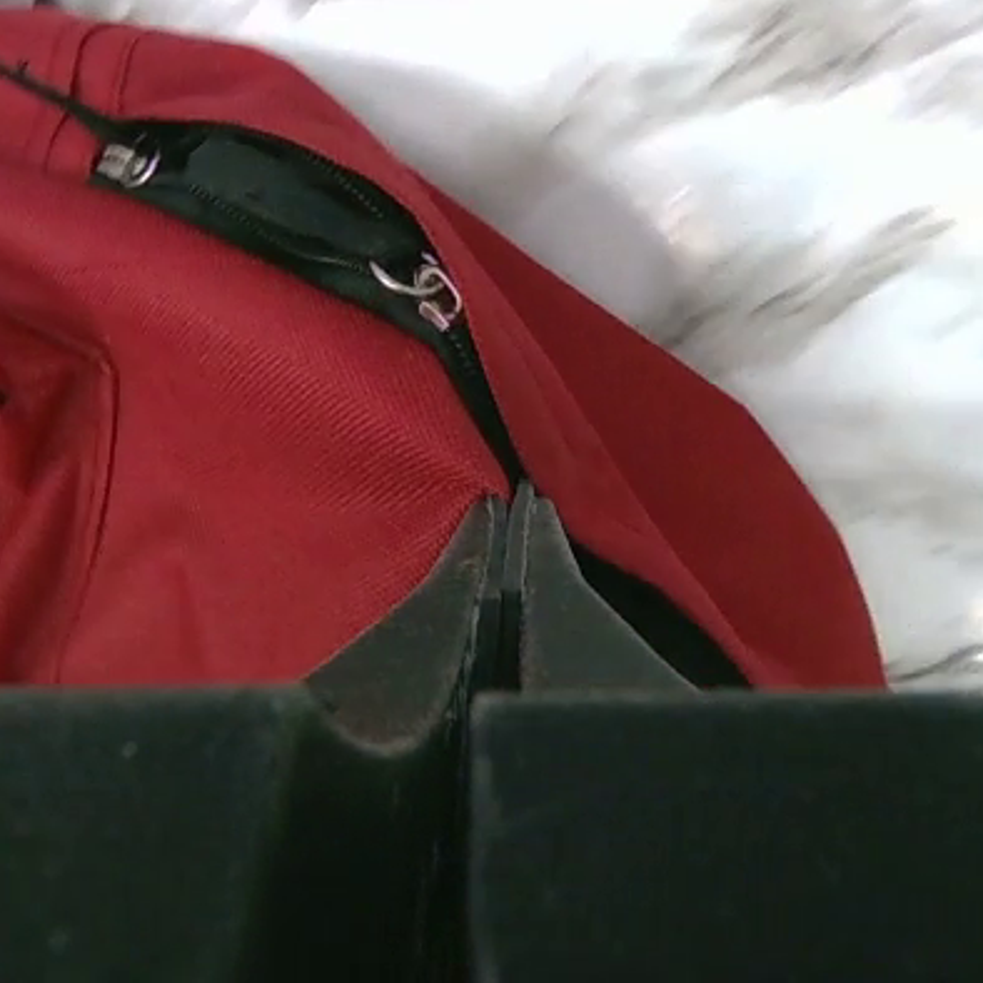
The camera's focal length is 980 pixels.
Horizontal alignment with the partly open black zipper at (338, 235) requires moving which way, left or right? left
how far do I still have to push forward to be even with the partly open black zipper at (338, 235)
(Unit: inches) ~3 in
